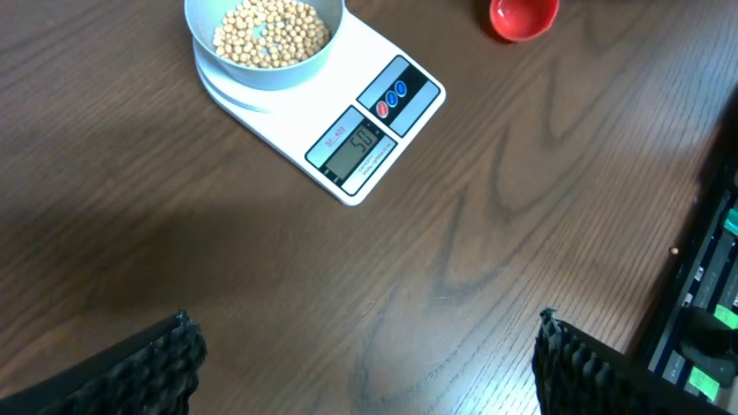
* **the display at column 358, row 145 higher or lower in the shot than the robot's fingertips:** higher
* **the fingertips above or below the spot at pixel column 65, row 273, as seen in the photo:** below
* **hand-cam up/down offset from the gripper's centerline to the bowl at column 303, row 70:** up by 0.039 metres
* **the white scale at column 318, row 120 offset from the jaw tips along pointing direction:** 0.260 metres
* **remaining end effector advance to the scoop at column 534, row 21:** 0.364 metres
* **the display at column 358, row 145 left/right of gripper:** left
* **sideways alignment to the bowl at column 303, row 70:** left by 0.053 metres
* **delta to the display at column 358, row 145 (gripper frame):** left by 0.012 metres, down by 0.026 metres and forward by 0.253 metres
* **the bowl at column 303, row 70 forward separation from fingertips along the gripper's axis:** 0.239 metres
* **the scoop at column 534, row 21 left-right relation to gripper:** right
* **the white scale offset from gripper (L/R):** left by 0.046 metres
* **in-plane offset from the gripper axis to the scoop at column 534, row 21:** right by 0.170 metres and up by 0.076 metres
